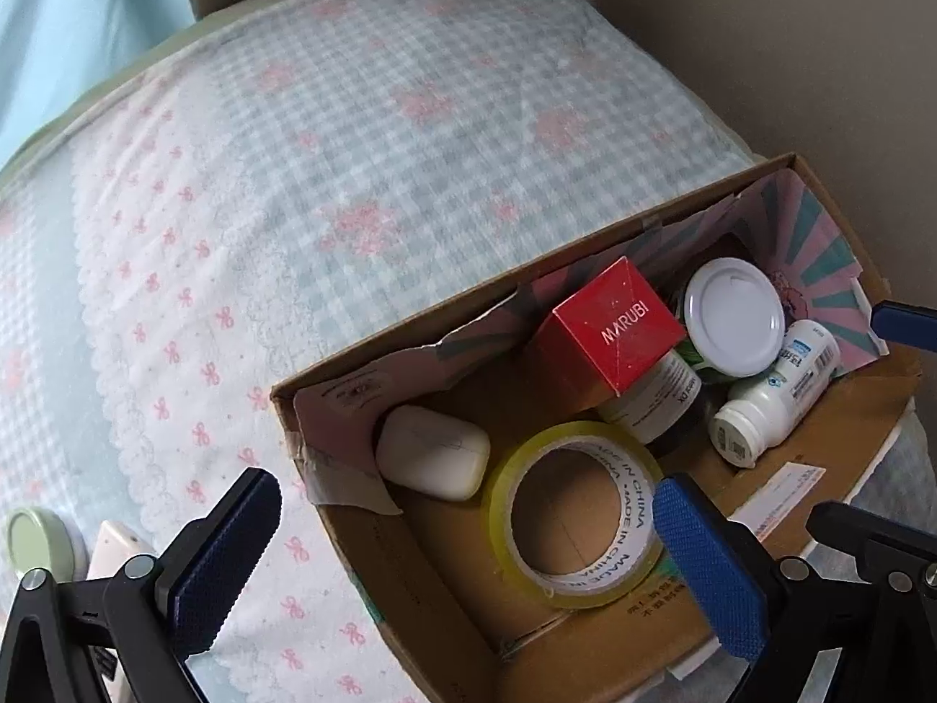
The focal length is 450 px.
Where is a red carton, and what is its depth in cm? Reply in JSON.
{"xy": [602, 337], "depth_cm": 16.1}
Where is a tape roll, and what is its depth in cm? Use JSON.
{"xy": [631, 555], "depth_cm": 20.4}
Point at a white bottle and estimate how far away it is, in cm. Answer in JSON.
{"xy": [762, 409], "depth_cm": 21.4}
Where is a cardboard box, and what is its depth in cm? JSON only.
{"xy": [510, 669], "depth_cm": 18.2}
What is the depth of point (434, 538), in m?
0.228
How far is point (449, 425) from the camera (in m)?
0.234
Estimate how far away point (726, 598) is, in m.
0.068
